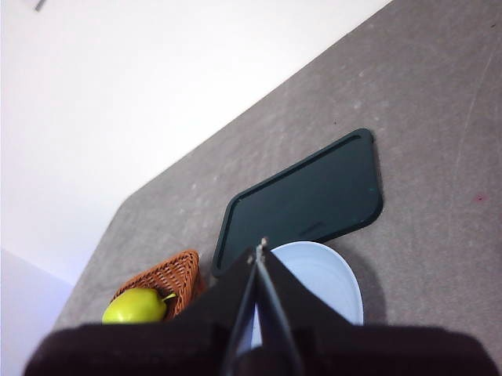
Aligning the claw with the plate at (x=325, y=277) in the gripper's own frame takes 7.2 cm right and 15.2 cm down.
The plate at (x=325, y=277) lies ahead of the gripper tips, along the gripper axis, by 20.8 cm.
